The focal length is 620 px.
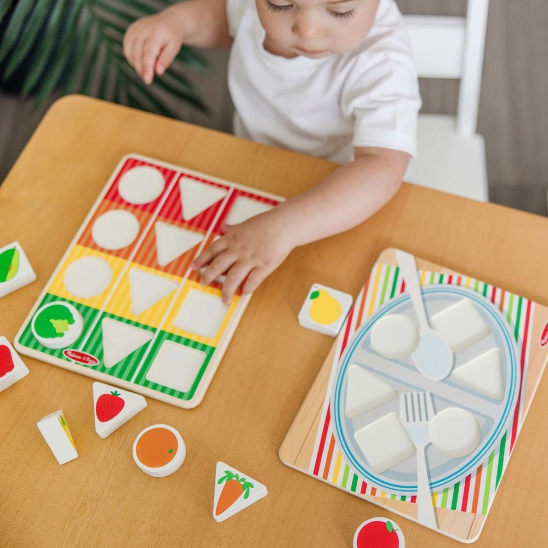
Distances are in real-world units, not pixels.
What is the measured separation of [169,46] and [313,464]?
2.02 feet

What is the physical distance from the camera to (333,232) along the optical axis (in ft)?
2.37

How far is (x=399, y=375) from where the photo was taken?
64 centimetres

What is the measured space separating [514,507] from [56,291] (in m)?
0.52

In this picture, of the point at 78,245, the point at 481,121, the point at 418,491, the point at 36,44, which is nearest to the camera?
the point at 418,491

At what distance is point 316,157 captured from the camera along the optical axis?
3.15 ft

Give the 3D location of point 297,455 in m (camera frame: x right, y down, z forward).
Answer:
(0.02, 0.18, 0.60)

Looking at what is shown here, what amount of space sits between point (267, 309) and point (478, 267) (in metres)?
0.25

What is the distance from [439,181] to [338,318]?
42 cm

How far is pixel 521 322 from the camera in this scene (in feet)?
2.15

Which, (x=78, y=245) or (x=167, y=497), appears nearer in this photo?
(x=167, y=497)

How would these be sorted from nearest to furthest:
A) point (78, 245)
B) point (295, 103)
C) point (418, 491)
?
1. point (418, 491)
2. point (78, 245)
3. point (295, 103)

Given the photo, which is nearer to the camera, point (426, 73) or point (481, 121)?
point (426, 73)

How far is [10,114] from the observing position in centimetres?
163

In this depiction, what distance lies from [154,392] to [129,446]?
2.3 inches

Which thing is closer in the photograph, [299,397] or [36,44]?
[299,397]

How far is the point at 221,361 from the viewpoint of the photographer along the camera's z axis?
661 mm

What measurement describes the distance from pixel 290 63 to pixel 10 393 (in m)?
0.56

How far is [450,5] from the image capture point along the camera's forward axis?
175cm

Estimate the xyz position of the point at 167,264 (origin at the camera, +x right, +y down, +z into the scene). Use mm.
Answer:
(-123, -11, 714)

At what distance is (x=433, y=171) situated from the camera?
995 millimetres

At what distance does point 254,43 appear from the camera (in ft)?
2.97

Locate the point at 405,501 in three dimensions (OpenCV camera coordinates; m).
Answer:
(0.12, 0.21, 0.57)
